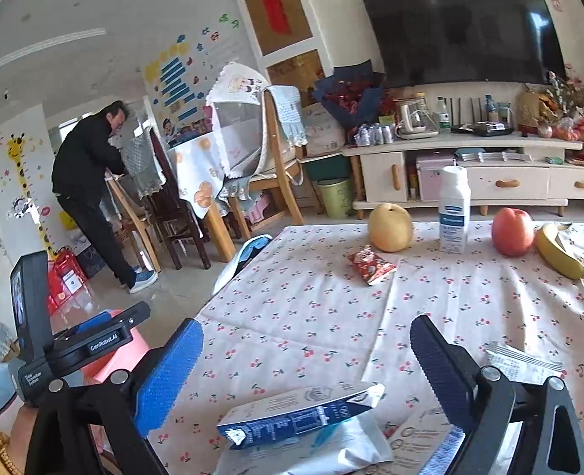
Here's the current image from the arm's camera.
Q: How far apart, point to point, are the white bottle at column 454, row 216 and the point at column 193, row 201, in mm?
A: Looks like 1289 millimetres.
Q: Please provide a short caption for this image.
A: Gripper facing a table of fruit and packets
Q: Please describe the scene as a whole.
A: A table covered with a light, patterned cloth holds round fruit, a white bottle, a small red packet and several larger shiny packets. Behind it, a dark television screen stands above a white cabinet with wooden handles, while a person in dark clothing leans near some wooden chairs on the left. Black gripper parts, one with a blue pad, are visible in the foreground.
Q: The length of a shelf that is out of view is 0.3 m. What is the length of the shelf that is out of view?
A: The shelf is 0.3 m long.
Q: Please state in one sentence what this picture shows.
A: The picture shows a gripper in front of a table with a patterned cloth that holds fruit, a white bottle and several packets, with a person and furniture in the background.
